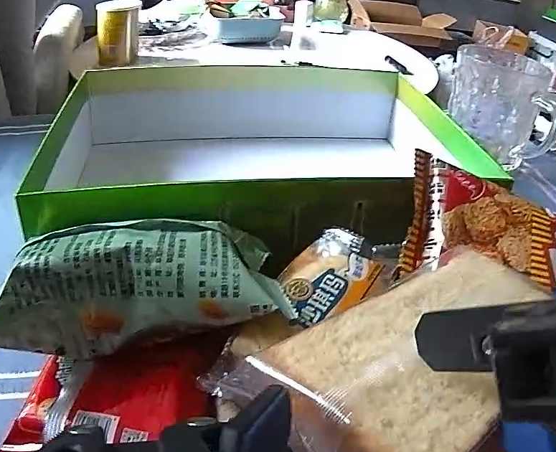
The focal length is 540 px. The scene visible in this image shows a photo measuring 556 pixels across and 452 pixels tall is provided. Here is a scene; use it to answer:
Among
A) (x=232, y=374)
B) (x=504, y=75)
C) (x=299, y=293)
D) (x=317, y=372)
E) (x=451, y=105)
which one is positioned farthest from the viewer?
(x=451, y=105)

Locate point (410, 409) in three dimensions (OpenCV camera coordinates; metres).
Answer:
(0.036, 0.052, 0.143)

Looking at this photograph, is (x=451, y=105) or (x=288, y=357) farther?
(x=451, y=105)

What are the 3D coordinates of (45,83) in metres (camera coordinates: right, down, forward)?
(-0.366, -0.220, 0.759)

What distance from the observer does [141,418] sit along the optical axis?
18.3 centimetres

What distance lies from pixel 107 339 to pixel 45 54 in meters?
0.73

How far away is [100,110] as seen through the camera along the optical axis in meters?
0.41

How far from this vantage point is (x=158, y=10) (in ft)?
3.69

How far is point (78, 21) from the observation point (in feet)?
3.11

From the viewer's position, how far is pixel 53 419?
0.606 feet

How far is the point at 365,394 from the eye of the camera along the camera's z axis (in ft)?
0.49

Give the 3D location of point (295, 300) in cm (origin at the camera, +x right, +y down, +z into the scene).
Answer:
(0.6, 2.8, 20.3)

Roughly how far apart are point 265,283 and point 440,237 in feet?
0.29

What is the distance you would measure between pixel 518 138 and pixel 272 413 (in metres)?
0.36

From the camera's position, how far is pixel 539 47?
7.881ft

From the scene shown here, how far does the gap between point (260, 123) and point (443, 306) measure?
0.982 feet

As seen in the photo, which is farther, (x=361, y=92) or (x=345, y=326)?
(x=361, y=92)

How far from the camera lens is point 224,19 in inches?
39.30

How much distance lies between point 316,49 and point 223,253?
93.7cm

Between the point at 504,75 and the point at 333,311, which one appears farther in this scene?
the point at 504,75

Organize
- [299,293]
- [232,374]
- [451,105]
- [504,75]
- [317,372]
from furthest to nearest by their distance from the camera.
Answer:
[451,105] > [504,75] > [299,293] > [232,374] > [317,372]

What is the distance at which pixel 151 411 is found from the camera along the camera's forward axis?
0.610 feet

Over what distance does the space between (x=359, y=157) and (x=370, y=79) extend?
67 millimetres
